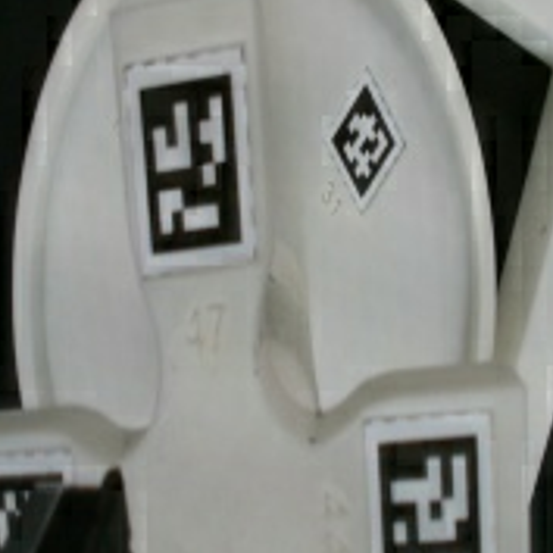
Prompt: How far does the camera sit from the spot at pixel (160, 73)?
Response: 4.0 in

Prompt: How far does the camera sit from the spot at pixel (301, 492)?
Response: 4.1 in

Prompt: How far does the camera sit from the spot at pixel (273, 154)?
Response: 8.4 in

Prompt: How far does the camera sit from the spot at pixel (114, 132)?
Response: 8.3 in

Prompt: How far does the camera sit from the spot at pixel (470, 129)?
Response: 7.8 in

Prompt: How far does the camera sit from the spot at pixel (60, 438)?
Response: 4.5 in

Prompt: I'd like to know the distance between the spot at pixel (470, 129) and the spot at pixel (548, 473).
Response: 4.2 in

